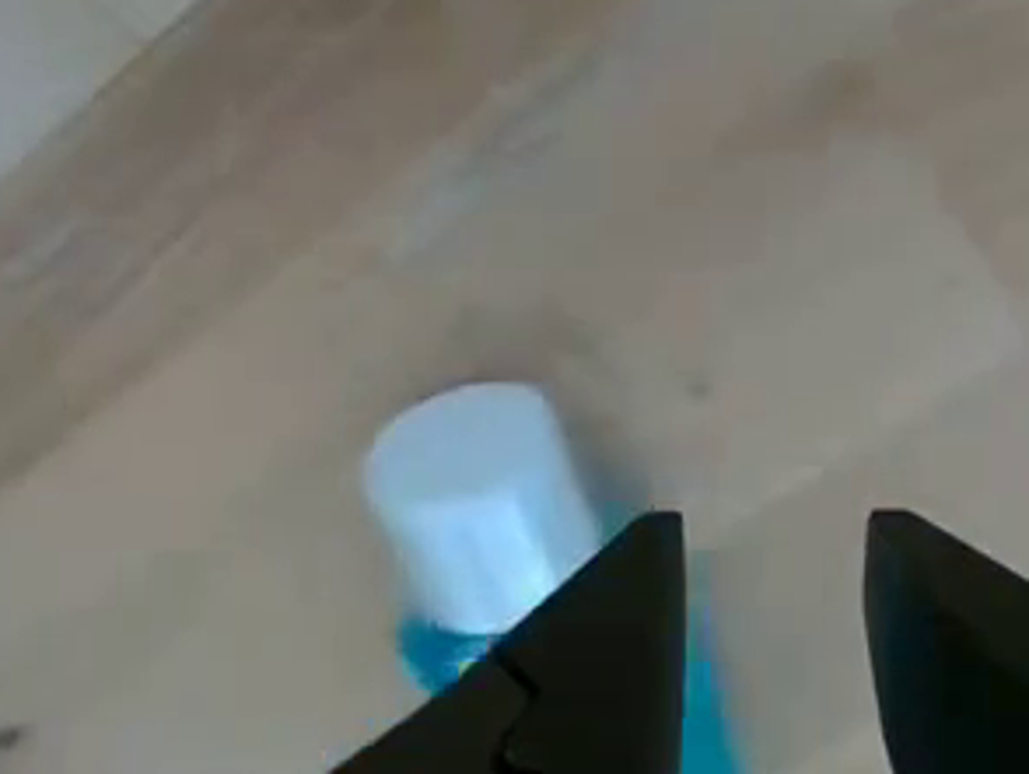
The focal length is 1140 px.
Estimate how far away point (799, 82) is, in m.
0.126
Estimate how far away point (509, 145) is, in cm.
12.7
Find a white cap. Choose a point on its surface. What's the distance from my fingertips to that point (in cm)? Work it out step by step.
Where the fingertips would meet: pixel (768, 548), depth ~ 11.0 cm
White cap: pixel (470, 481), depth ~ 14.3 cm
Forward = object depth - fingertip depth = 14.3 - 11.0 = 3.3 cm
Right of the fingertips ~ -3.4 cm
Down from the fingertips ~ -0.3 cm
Total distance = sqrt(forward**2 + right**2 + down**2) = sqrt(3.3**2 + (-3.4)**2 + (-0.3)**2) = 4.7 cm
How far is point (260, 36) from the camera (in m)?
0.118
